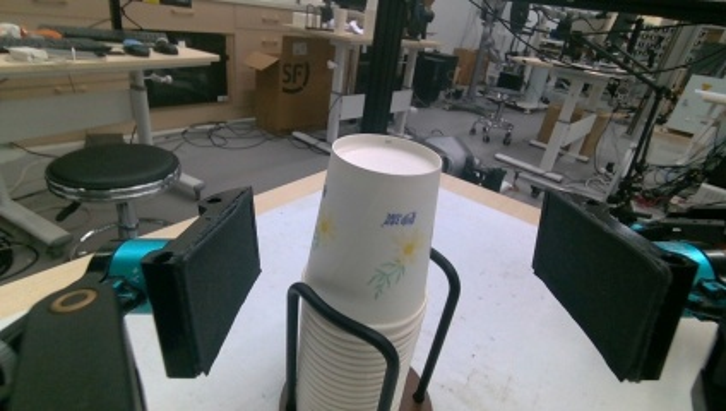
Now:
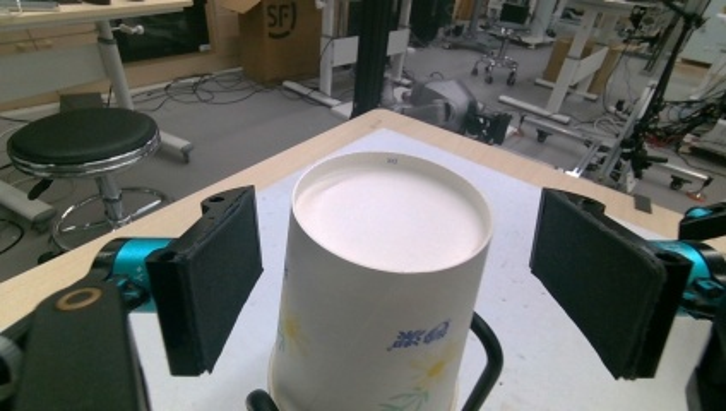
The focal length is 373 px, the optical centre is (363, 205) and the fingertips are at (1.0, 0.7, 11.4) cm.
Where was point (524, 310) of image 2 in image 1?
[497, 308]
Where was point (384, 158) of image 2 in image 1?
[383, 139]
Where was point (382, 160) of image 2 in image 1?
[382, 140]
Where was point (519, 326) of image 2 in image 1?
[491, 318]
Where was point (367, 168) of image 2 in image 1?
[373, 145]
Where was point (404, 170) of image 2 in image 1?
[394, 152]
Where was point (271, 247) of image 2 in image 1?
[272, 253]
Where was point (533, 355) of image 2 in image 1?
[502, 338]
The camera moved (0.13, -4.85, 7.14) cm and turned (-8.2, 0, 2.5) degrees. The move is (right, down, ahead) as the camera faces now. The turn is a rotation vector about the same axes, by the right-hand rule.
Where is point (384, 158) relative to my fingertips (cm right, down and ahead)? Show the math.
Match in image 1: (383, 139)
Lens distortion: small
Without the rotation = (383, 139) rotated by (8.2, 0, -2.5) degrees = (380, 81)
Disparity in y = 81 - 158 = -77 px
Pixels from centre = 81 - 205 = -124 px
Depth = (focal length * move down - pixels from centre * move ahead) / disparity = (373 * (-4.85) - (-124) * 7.14) / (-77) = (-1809.05 - (-885.36)) / (-77) = -923.69 / (-77) = 12.0 cm
Right of the camera = (x - centre x) * depth / focal length = (384 - 363) * 12.0 / 373 = 0.7 cm
Down from the camera = (y - centre y) * depth / focal length = (158 - 205) * 12.0 / 373 = -1.5 cm
From the fingertips = (right, down, depth) - fingertips = (0.7, -1.5, 12.0) - (1.0, 0.7, 11.4) = (-0.3, -2.2, 0.6) cm
Between the fingers? no
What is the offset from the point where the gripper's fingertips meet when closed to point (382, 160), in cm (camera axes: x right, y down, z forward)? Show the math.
Match in image 1: (382, 140)
Lens distortion: small
Without the rotation = (382, 140) rotated by (8.2, 0, -2.5) degrees = (379, 82)
Disparity in y = 82 - 160 = -78 px
Pixels from centre = 82 - 205 = -123 px
Depth = (focal length * move down - pixels from centre * move ahead) / disparity = (373 * (-4.85) - (-123) * 7.14) / (-78) = (-1809.05 - (-878.22)) / (-78) = -930.83 / (-78) = 11.9 cm
Right of the camera = (x - centre x) * depth / focal length = (382 - 363) * 11.9 / 373 = 0.6 cm
Down from the camera = (y - centre y) * depth / focal length = (160 - 205) * 11.9 / 373 = -1.4 cm
From the fingertips = (right, down, depth) - fingertips = (0.6, -1.4, 11.9) - (1.0, 0.7, 11.4) = (-0.4, -2.1, 0.5) cm
Between the fingers? no
